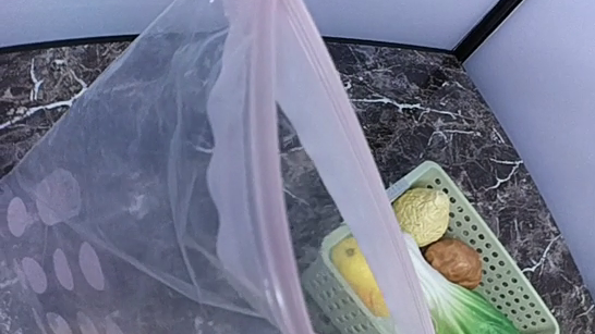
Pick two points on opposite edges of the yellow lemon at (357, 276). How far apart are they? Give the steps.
Actual size ≈ 7.2 cm
Endpoints: (340, 242), (376, 315)
Size in pixels = √((376 - 340)² + (315 - 242)²) = 81 px
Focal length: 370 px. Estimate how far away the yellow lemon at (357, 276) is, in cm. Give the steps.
Depth = focal length · actual size / size in pixels = 370 · 7.2 / 81 = 32.9 cm
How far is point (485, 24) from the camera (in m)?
0.790
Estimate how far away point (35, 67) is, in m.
0.342
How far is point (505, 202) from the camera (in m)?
0.617
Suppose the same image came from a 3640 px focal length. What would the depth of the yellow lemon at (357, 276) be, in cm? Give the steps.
Depth = focal length · actual size / size in pixels = 3640 · 7.2 / 81 = 323.6 cm
